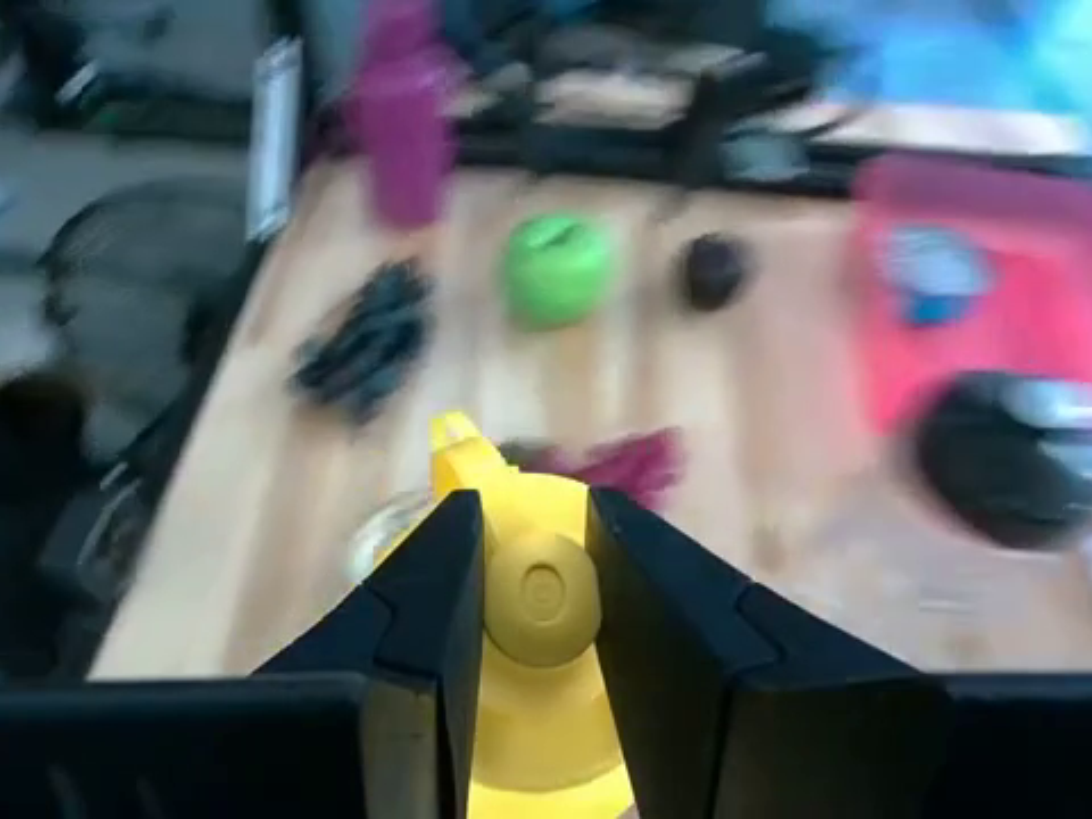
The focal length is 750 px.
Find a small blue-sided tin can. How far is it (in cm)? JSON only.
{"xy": [940, 274], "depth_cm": 56.2}
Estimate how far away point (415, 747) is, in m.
0.05
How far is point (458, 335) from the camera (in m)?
0.56
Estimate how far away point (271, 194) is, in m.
0.63
